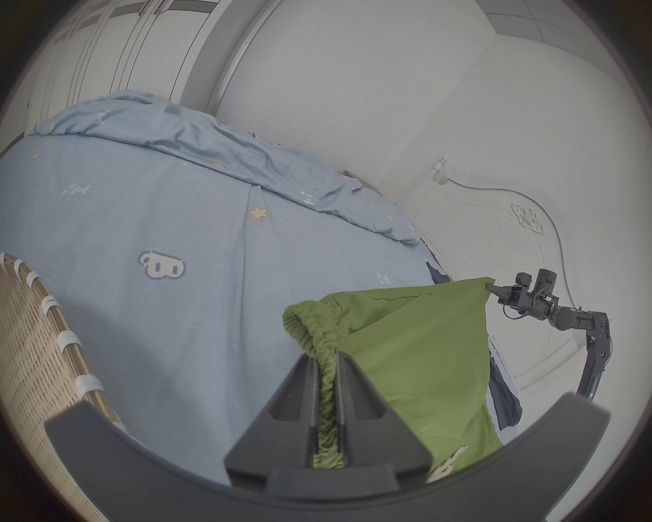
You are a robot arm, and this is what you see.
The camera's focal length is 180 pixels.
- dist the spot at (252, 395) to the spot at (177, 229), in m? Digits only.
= 0.210
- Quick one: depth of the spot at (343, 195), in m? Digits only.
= 0.535
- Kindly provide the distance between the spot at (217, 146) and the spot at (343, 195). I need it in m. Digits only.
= 0.378
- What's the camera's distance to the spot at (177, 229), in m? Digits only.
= 0.183
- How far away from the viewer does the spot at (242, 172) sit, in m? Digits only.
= 0.359
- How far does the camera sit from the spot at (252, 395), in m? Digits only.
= 0.119
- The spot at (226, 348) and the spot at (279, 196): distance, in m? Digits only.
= 0.360
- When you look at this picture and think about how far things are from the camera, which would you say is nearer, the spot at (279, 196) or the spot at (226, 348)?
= spot at (226, 348)
